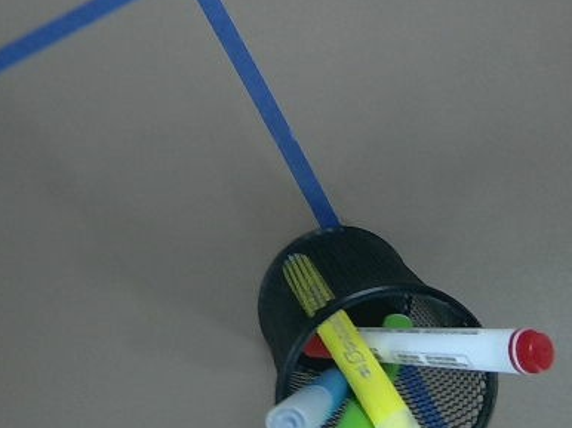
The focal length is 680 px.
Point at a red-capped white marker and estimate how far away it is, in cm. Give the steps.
Pixel: (523, 351)
Edge pixels: (455, 367), (456, 329)
Apparent size = √((456 − 455)² + (367 − 329)²) = 38 px
True size ≈ 1.3 cm
Distance from the camera = focal length × true size / apparent size = 680 × 1.3 / 38 = 23.3 cm
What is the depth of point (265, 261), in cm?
34.0
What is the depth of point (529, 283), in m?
0.369
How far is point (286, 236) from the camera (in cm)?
34.0
